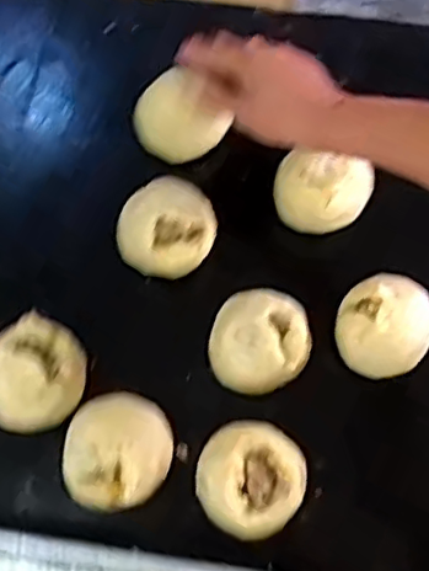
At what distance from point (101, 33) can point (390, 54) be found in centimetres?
28.6

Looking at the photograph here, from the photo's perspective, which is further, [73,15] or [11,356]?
[73,15]

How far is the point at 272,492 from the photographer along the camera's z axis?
498 mm

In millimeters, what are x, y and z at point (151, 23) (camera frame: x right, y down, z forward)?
(-62, -256, 693)

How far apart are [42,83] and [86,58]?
4.8 centimetres

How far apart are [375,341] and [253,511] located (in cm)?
15.5

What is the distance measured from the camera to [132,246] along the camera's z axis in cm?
57.1

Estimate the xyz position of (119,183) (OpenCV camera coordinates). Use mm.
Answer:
(-92, -99, 691)

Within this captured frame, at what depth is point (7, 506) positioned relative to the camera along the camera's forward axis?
0.54 meters

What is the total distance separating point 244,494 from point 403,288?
0.641 ft

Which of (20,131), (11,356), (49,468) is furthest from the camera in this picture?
(20,131)

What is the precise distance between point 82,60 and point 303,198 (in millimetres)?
254

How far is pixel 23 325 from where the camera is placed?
52.6 cm

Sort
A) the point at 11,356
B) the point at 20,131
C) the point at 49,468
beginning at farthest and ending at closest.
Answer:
the point at 20,131 → the point at 49,468 → the point at 11,356

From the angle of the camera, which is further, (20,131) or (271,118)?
(20,131)

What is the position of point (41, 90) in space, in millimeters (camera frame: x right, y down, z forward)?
(-165, -185, 667)

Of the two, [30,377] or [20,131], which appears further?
[20,131]

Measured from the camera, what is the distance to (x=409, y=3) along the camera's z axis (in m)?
0.73

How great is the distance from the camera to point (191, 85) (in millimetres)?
571

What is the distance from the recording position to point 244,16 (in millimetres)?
705

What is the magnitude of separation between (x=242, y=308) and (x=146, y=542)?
187mm

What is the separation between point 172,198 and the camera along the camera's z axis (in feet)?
1.86

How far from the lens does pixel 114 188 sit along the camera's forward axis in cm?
69.2
